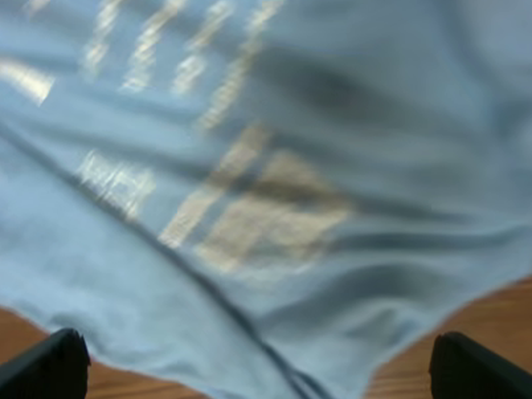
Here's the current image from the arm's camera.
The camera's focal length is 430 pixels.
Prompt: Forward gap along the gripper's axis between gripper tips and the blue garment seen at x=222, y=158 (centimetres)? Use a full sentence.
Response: For the fingertips to be even with the blue garment seen at x=222, y=158, the arm must advance 14.3 centimetres.

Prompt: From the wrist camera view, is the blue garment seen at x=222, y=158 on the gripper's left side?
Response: yes

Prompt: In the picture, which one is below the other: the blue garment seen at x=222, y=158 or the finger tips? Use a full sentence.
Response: The finger tips appear below the blue garment seen at x=222, y=158 in the picture.

